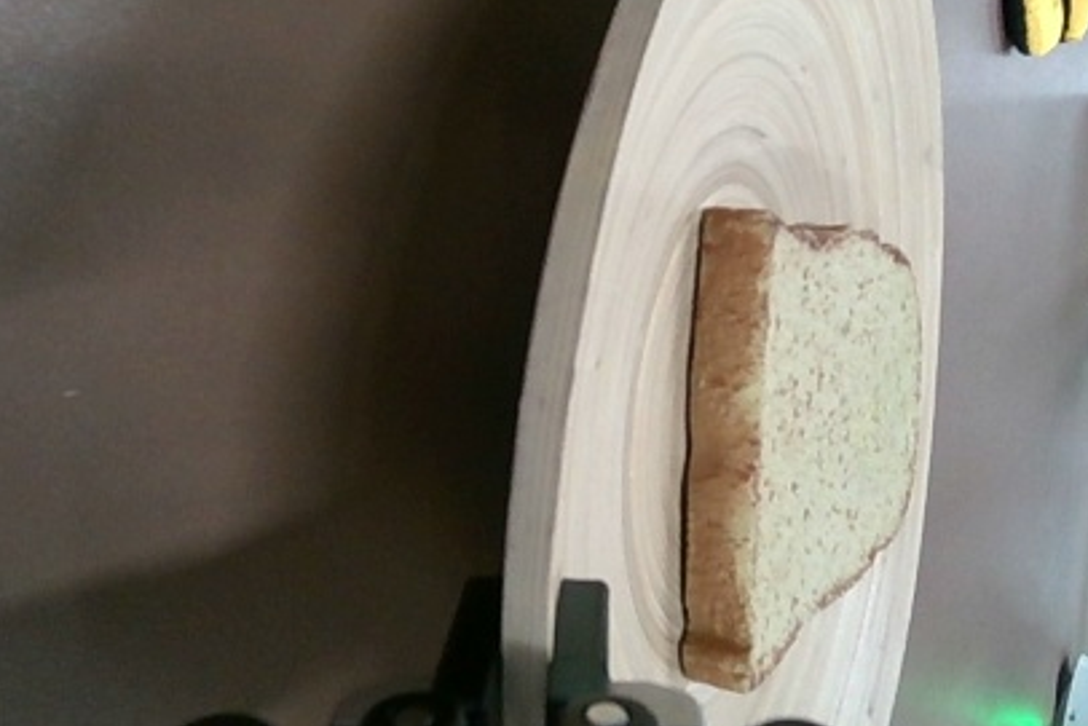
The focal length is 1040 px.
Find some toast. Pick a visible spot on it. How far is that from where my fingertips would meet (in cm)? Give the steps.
Where the fingertips would meet: pixel (532, 680), depth ≈ 16.4 cm
Toast: pixel (821, 435), depth ≈ 27.7 cm
Ahead = object depth - fingertip depth = 27.7 - 16.4 = 11.3 cm
Right of the fingertips ≈ 7.0 cm
Down from the fingertips ≈ -2.3 cm
Total distance = √(ahead² + right² + down²) = √(11.3² + 7.0² + (-2.3)²) = 13.5 cm
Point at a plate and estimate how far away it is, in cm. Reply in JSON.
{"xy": [781, 36], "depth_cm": 25.6}
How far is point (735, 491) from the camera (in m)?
0.24
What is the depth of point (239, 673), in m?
0.18
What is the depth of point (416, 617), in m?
0.22
